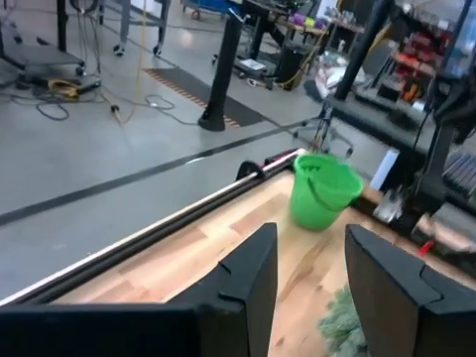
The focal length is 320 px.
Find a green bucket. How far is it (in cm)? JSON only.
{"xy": [310, 202], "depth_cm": 69.7}
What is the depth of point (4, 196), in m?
1.60
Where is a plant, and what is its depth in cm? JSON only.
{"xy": [341, 328], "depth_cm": 42.9}
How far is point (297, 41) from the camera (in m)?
4.35
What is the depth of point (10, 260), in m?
1.33
